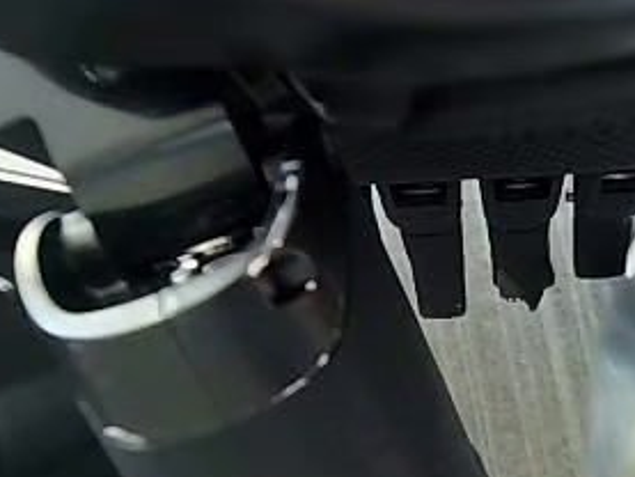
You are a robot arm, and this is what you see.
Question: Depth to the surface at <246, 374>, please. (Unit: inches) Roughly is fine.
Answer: The surface at <246, 374> sits about 3 inches away.

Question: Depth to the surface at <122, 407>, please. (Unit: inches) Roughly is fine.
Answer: The surface at <122, 407> sits about 3 inches away.

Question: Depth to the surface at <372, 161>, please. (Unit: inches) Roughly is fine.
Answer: The surface at <372, 161> sits about 3 inches away.

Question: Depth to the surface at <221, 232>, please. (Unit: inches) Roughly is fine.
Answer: The surface at <221, 232> sits about 3 inches away.

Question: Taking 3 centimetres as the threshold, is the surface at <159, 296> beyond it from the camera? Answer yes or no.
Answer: Yes

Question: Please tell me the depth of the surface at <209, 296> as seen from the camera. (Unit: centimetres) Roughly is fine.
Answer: That's 6 centimetres.

